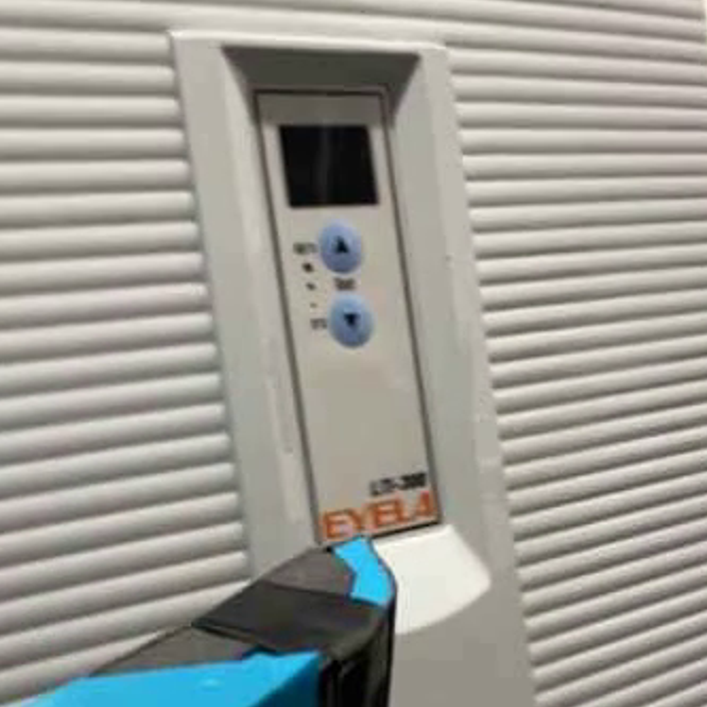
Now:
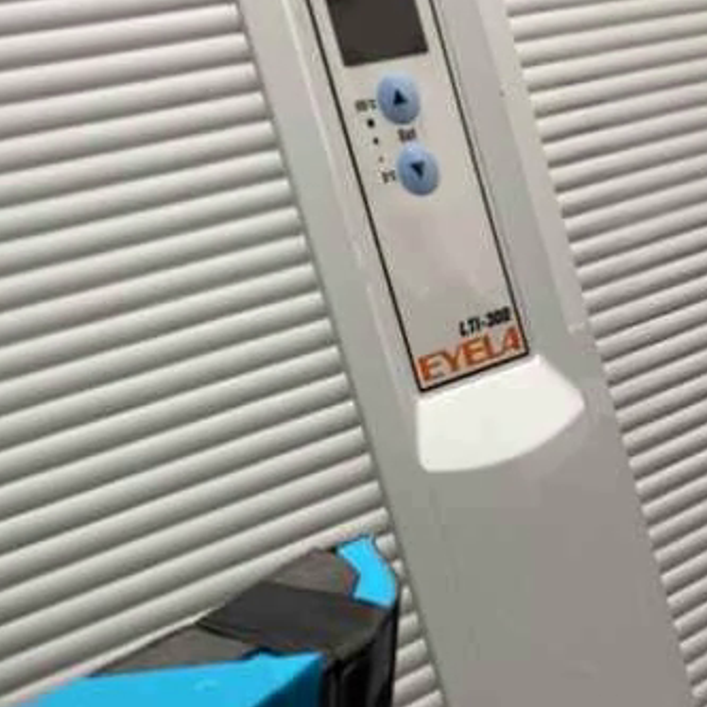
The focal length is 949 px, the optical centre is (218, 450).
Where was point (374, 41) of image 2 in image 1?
[323, 187]
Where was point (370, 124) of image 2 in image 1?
[307, 268]
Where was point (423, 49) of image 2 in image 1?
[373, 202]
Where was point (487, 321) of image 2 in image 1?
[401, 484]
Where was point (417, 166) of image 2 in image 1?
[350, 317]
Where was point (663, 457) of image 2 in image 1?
[566, 647]
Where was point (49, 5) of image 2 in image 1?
out of view
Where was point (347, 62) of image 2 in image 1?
[291, 203]
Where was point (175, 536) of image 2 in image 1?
[25, 675]
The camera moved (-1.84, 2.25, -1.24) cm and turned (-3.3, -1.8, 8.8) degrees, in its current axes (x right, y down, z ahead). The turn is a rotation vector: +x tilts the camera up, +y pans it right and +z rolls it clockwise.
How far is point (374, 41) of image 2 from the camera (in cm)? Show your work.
In image 1: (323, 187)
Lens distortion: small
With the camera's turn undone = (323, 187) rotated by (3.3, 1.8, -8.8) degrees = (309, 111)
Parallax in y = 111 − 41 = 70 px
Pixels from centre = 111 − 450 = -339 px
Depth = (focal length × move down − pixels from centre × move ahead) / parallax = (949 × 2.25 − (-339) × (-1.24)) / 70 = (2135.25 − 420.36) / 70 = 1714.89 / 70 = 24.5 cm
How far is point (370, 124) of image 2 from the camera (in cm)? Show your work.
In image 1: (307, 268)
Lens distortion: small
With the camera's turn undone = (307, 268) rotated by (3.3, 1.8, -8.8) degrees = (305, 196)
Parallax in y = 196 − 124 = 72 px
Pixels from centre = 196 − 450 = -254 px
Depth = (focal length × move down − pixels from centre × move ahead) / parallax = (949 × 2.25 − (-254) × (-1.24)) / 72 = (2135.25 − 314.96) / 72 = 1820.29 / 72 = 25.3 cm
